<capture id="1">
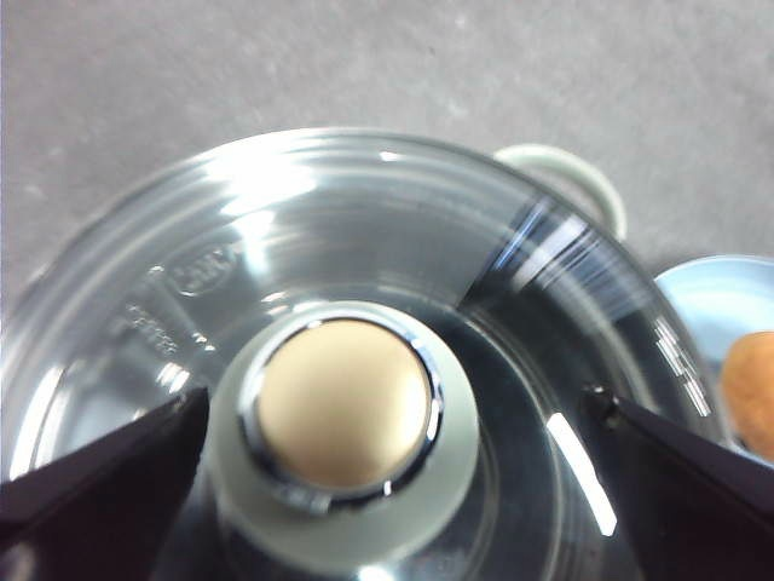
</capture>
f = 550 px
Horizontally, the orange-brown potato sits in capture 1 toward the right.
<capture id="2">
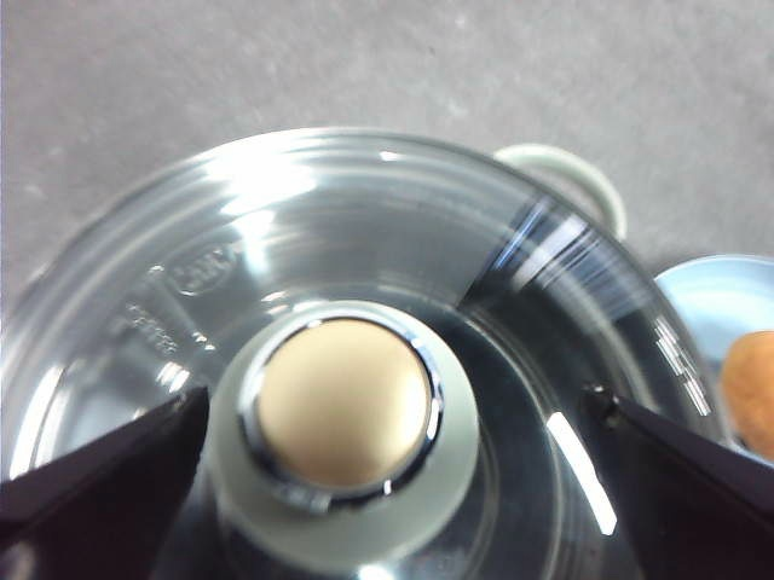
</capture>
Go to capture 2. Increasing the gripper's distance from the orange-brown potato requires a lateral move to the left.
